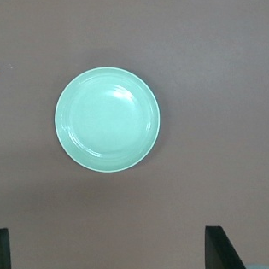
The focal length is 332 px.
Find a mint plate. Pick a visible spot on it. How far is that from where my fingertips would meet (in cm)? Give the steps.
Where the fingertips would meet: at (107, 232), depth ≈ 16.4 cm
Mint plate: at (107, 119), depth ≈ 63.9 cm
Ahead = object depth − fingertip depth = 63.9 − 16.4 = 47.5 cm
Right of the fingertips ≈ -3.2 cm
Down from the fingertips ≈ -4.7 cm
Straight-line distance = √(ahead² + right² + down²) = √(47.5² + (-3.2)² + (-4.7)²) = 47.8 cm
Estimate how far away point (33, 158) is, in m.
0.653
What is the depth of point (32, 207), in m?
0.656
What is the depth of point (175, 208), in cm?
64.8
